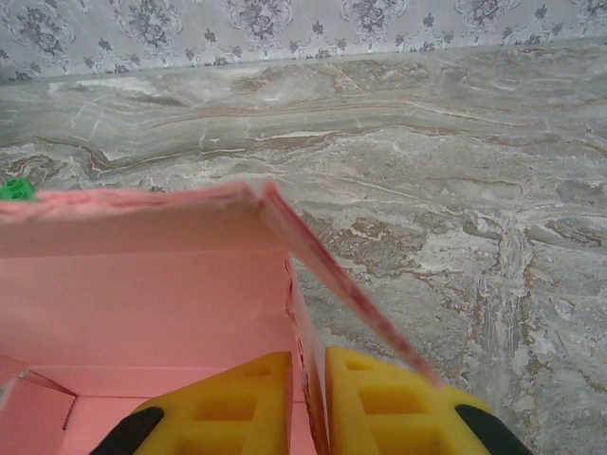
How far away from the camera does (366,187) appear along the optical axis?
27.8 centimetres

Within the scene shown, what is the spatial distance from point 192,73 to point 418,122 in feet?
0.768

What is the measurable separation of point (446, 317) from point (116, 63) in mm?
428

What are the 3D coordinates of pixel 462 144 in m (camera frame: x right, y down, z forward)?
(0.127, -0.067, 0.298)

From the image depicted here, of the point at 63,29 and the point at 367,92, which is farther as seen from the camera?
the point at 63,29

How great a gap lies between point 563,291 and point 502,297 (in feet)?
0.123

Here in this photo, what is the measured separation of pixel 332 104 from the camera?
1.107 ft

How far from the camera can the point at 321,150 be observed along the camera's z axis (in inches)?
11.97

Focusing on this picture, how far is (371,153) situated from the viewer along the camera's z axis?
29.9 centimetres

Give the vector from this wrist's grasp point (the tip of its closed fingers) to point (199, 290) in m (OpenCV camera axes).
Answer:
(-0.030, -0.018, 0.008)

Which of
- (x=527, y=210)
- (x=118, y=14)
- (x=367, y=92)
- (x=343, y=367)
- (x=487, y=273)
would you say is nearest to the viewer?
(x=343, y=367)

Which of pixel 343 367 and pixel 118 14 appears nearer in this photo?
pixel 343 367

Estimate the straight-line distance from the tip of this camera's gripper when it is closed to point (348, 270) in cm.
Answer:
14.8

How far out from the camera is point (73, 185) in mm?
300

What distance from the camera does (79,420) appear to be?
0.188 m

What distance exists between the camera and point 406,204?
0.266m

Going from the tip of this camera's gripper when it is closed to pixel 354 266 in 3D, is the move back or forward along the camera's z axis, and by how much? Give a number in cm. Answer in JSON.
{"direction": "forward", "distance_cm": 14.7}

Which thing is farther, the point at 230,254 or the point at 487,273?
the point at 487,273

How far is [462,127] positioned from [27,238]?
310 mm

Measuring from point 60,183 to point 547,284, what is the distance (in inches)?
14.35

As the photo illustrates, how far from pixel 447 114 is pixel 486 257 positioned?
0.144m

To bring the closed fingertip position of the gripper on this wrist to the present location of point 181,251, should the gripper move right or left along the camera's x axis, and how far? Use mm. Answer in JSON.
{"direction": "left", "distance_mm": 30}

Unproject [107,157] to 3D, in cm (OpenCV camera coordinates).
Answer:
(-16.9, -6.0, 31.6)

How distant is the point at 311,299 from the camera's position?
9.01 inches

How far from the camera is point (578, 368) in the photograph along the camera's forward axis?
0.642 ft

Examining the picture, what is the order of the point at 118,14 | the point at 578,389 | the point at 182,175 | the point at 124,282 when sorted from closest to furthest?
1. the point at 124,282
2. the point at 578,389
3. the point at 182,175
4. the point at 118,14

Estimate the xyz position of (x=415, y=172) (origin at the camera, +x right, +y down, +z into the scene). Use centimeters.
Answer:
(8.5, -4.3, 28.3)
